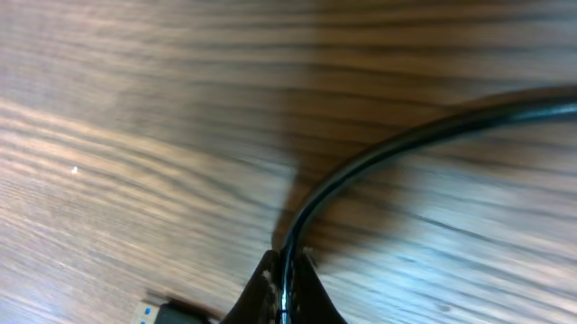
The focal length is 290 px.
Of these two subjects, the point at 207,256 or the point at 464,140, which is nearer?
the point at 464,140

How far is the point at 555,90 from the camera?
5.2cm

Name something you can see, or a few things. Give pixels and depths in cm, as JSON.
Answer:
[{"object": "blue insert", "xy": [147, 310], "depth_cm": 14.8}]

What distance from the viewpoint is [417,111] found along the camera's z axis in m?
0.061

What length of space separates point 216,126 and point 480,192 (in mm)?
67

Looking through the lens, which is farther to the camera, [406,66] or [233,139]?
[233,139]

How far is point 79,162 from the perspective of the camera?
10.9 cm

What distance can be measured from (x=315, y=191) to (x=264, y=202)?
0.059 feet

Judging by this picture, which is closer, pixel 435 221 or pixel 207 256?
pixel 435 221

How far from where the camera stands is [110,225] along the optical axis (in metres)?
0.124

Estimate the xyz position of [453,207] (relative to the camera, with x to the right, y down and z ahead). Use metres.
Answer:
(0.039, 0.011, 0.069)

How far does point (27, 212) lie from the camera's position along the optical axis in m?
0.143

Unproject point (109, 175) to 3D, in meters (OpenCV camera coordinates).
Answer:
(-0.066, 0.005, 0.107)

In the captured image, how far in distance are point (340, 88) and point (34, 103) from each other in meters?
0.106

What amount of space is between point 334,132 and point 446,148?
0.025 metres

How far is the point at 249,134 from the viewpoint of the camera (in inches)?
3.06

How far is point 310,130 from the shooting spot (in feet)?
0.234

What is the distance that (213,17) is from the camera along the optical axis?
66mm
